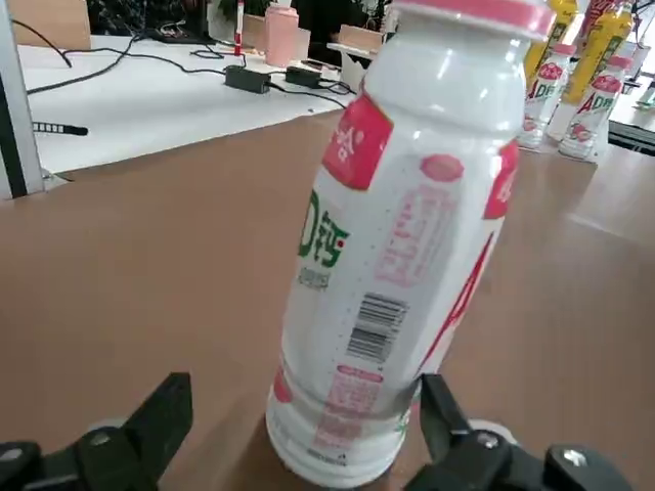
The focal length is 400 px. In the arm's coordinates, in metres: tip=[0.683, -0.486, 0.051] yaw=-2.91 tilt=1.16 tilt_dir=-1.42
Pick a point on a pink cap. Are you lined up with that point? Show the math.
Pink cap: pixel (533, 17)
Spot straight below the gripper: (308, 379)
Error right in the image ≈ 0.032 m
Error up in the image ≈ 0.001 m
Image right, in the arm's axes = (cos(yaw), sin(yaw)) = (cos(-2.91), sin(-2.91)) = (-0.973, -0.230)
Image up, in the arm's axes = (-sin(yaw), cos(yaw)) = (0.230, -0.973)
Move = error right * image right + error up * image up = 0.032 * (-0.973, -0.230) + 0.001 * (0.230, -0.973) = (-0.031, -0.008) m
Goal = tip + move = (0.683, -0.486) + (-0.031, -0.008) = (0.652, -0.494) m
Length of the move = sqrt((-0.031)^2 + (-0.008)^2) = 0.032 m
Lined up (within 0.02 m)? 0.032 >= 0.02, so no
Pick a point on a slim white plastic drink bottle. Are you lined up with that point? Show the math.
Slim white plastic drink bottle: pixel (407, 207)
Spot straight below the gripper: (308, 379)
Error right in the image ≈ 0.014 m
Error up in the image ≈ -0.009 m (as if seen from straight overhead; perspective puts the point's pixel above the landing spot)
Image right, in the arm's axes = (cos(yaw), sin(yaw)) = (cos(-2.91), sin(-2.91)) = (-0.973, -0.230)
Image up, in the arm's axes = (-sin(yaw), cos(yaw)) = (0.230, -0.973)
Move = error right * image right + error up * image up = 0.014 * (-0.973, -0.230) + (-0.009) * (0.230, -0.973) = (-0.016, 0.006) m
Goal = tip + move = (0.683, -0.486) + (-0.016, 0.006) = (0.667, -0.480) m
Length of the move = sqrt((-0.016)^2 + 0.006^2) = 0.017 m
Lined up (within 0.02 m)? 0.017 < 0.02, so yes
